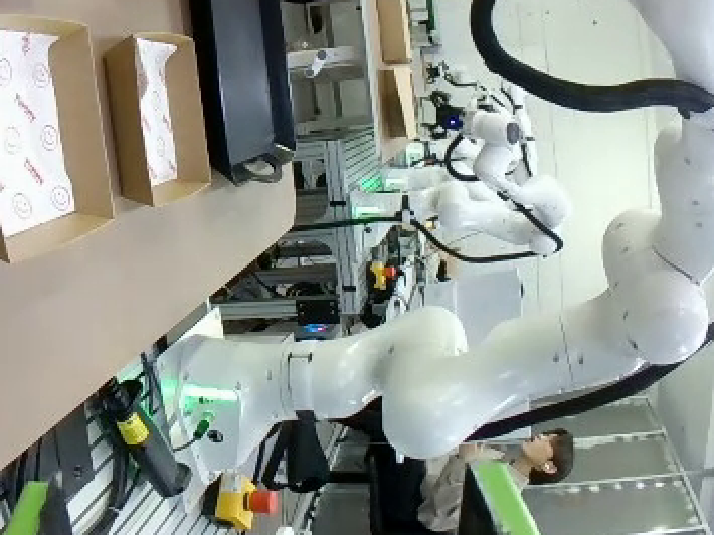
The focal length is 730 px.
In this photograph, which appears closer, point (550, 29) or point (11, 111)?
point (11, 111)

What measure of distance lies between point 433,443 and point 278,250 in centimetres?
188.3

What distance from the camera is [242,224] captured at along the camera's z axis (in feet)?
2.841

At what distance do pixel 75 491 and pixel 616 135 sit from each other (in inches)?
168.06

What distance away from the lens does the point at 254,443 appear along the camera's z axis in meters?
1.017

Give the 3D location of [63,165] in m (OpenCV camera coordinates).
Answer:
(-0.209, -0.072, 0.486)

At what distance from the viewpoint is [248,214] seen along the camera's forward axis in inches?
35.03

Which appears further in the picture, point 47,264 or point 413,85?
point 413,85

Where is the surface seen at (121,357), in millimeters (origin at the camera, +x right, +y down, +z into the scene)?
(-187, 73, 558)

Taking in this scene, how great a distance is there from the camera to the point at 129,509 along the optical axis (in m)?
0.827

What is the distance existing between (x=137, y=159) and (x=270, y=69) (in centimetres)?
46.4

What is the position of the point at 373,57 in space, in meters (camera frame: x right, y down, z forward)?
(0.062, -0.719, 2.424)

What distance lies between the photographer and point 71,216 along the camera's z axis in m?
0.485

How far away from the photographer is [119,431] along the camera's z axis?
0.795 m

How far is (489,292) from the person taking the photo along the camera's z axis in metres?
2.794

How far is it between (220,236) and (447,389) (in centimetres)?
33.9

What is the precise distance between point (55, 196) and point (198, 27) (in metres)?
0.334

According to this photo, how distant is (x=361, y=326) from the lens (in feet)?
8.911

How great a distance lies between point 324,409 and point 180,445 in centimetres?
20.2

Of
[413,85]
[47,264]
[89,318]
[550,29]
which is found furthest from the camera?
[550,29]

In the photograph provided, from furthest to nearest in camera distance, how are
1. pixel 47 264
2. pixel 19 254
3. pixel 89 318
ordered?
pixel 89 318
pixel 47 264
pixel 19 254

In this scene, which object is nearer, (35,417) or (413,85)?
(35,417)

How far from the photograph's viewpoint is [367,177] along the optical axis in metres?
2.773
